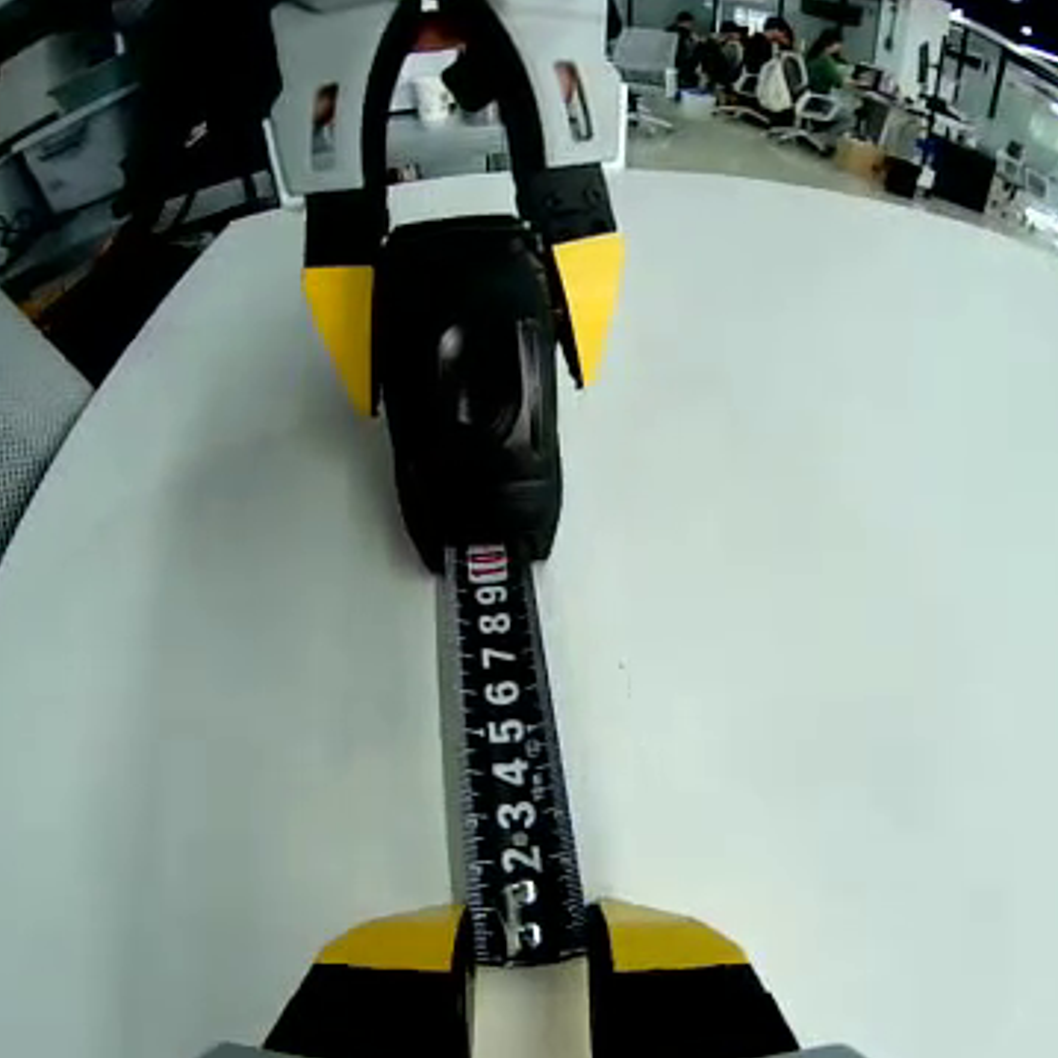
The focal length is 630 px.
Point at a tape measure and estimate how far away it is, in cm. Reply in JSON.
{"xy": [526, 900], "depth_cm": 11.3}
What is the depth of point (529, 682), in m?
0.144
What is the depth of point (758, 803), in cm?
13.8
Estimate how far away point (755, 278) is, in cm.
30.3
